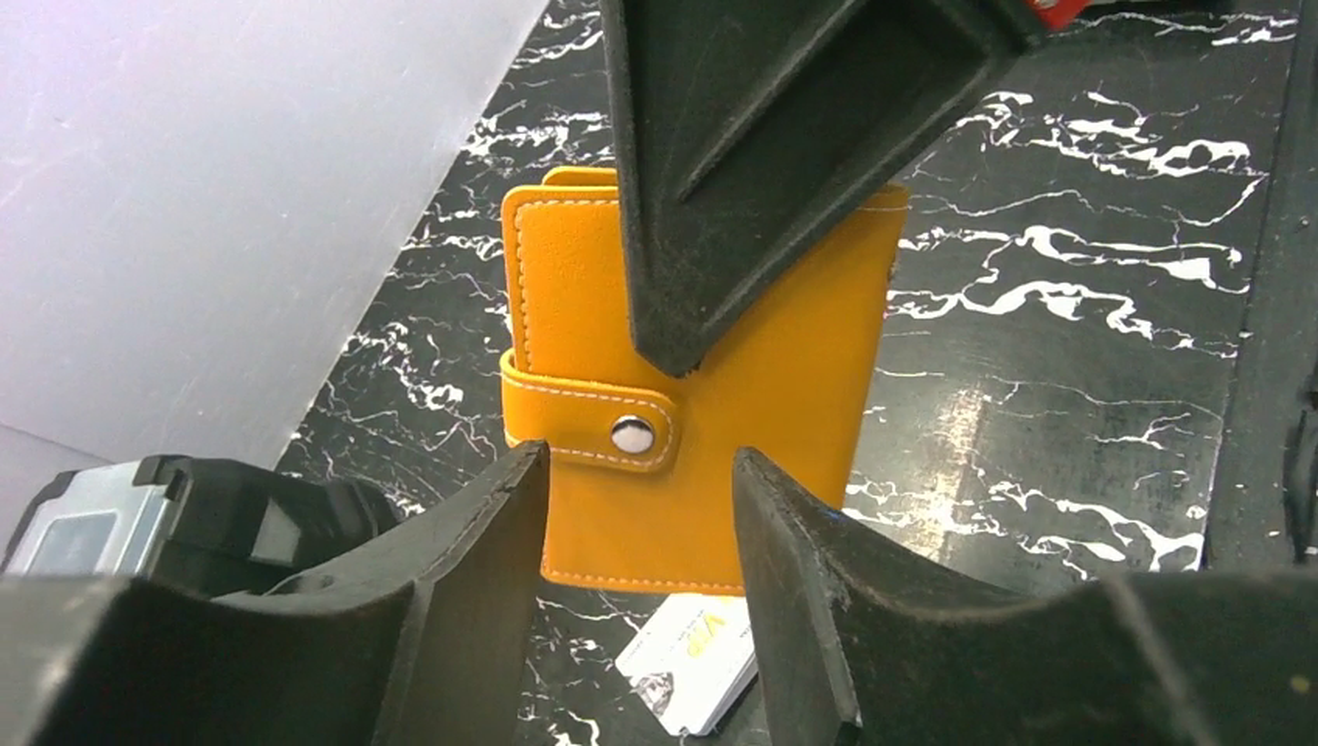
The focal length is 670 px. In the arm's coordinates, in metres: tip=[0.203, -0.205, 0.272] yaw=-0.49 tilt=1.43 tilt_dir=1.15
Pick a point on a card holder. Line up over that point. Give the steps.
Card holder: pixel (647, 431)
Going straight down, the gripper lands at: (636, 459)
Gap right in the picture ~ 0.005 m
Gap up in the picture ~ 0.004 m
Picture right, in the arm's axes = (cos(yaw), sin(yaw)) = (cos(-0.49), sin(-0.49)) = (0.882, -0.471)
Picture up, in the arm's axes = (-sin(yaw), cos(yaw)) = (0.471, 0.882)
Move = gap right * picture right + gap up * picture up = 0.005 * (0.882, -0.471) + 0.004 * (0.471, 0.882) = (0.006, 0.001) m
New position = tip + move = (0.203, -0.205) + (0.006, 0.001) = (0.209, -0.204) m
Distance to move = sqrt(0.006**2 + 0.001**2) = 0.006 m
Lined up before the move (within 0.02 m)? 0.006 < 0.02, so yes
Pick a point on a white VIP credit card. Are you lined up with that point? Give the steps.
White VIP credit card: pixel (684, 664)
Going straight down, the gripper lands at: (636, 459)
Gap right in the picture ~ -0.091 m (as if seen from straight overhead; perspective puts the point's pixel right of the landing spot)
Gap up in the picture ~ -0.008 m
Picture right, in the arm's axes = (cos(yaw), sin(yaw)) = (cos(-0.49), sin(-0.49)) = (0.882, -0.471)
Picture up, in the arm's axes = (-sin(yaw), cos(yaw)) = (0.471, 0.882)
Move = gap right * picture right + gap up * picture up = -0.091 * (0.882, -0.471) + (-0.008) * (0.471, 0.882) = (-0.084, 0.036) m
New position = tip + move = (0.203, -0.205) + (-0.084, 0.036) = (0.119, -0.169) m
Distance to move = sqrt((-0.084)**2 + 0.036**2) = 0.091 m
Lined up (within 0.02 m)? 0.091 >= 0.02, so no
